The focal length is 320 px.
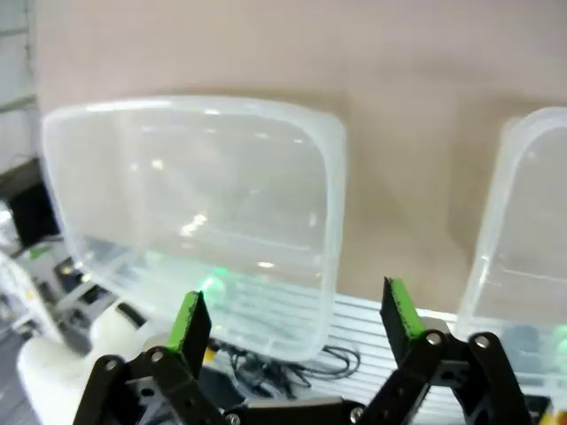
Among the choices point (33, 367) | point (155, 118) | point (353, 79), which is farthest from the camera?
point (33, 367)

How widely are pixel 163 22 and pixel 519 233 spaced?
15.46 inches

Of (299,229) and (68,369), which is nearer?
(299,229)

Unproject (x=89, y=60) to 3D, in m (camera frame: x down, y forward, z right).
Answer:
(-0.209, 0.335, -0.256)

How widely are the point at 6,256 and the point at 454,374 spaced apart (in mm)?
1758

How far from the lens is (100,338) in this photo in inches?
16.46

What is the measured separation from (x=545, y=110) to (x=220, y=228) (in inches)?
13.34

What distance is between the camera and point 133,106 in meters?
0.34

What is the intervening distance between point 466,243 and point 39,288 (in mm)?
1604

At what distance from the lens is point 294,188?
0.30 meters

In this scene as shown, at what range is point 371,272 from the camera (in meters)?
0.30

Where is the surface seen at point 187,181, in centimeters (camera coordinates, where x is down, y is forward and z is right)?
(-4.1, 34.9, -10.8)

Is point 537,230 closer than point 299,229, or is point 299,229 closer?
point 537,230

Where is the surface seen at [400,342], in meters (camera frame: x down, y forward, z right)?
(0.046, 0.110, 0.044)

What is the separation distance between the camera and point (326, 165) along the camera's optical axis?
275 millimetres

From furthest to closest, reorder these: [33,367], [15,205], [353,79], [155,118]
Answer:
[15,205], [33,367], [155,118], [353,79]

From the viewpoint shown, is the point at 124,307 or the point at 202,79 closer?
the point at 202,79

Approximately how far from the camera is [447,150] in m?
0.23

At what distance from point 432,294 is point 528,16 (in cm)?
26.2

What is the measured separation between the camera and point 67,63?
355 mm

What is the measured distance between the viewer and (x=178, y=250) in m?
0.41

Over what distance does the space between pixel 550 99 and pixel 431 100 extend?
100 mm

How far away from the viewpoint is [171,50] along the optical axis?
284 mm
